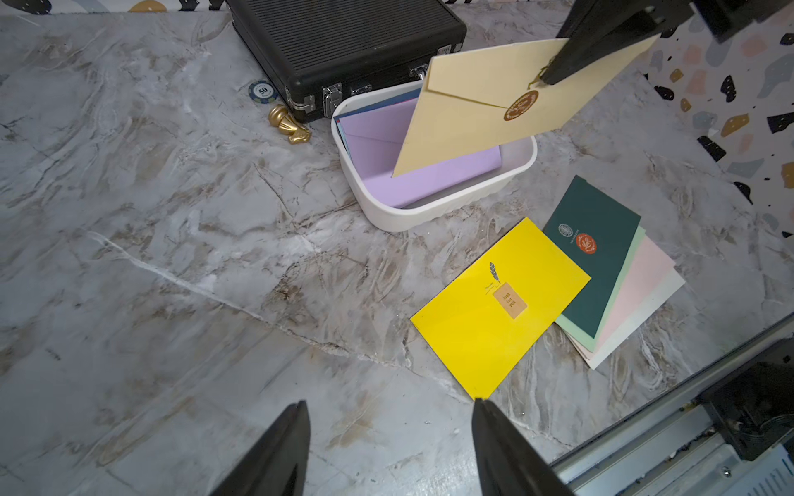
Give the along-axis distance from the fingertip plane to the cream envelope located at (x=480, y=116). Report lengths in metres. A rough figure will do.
0.19
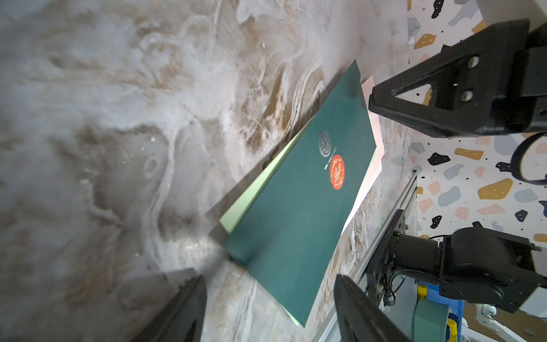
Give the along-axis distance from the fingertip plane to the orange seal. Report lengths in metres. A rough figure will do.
0.10
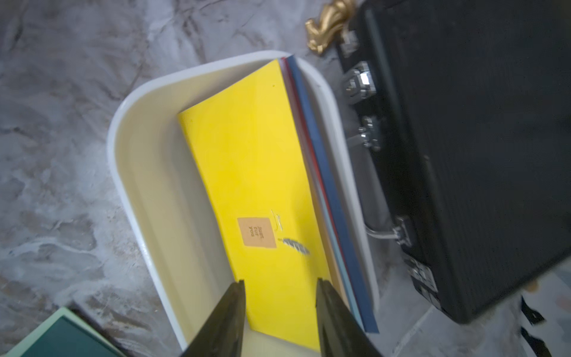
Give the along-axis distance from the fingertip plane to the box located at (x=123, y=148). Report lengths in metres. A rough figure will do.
0.07
